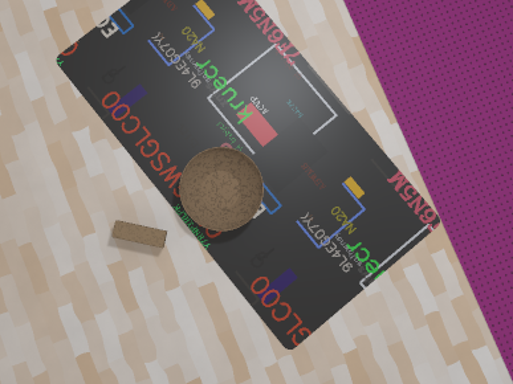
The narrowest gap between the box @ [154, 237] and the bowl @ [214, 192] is 1.4 in.
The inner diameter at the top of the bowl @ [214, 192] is 4.1 in.
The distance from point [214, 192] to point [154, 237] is 3.9 in.
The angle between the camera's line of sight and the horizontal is 83 deg.
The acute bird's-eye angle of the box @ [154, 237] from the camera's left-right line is 12 deg.
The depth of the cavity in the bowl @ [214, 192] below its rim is 1.3 in.
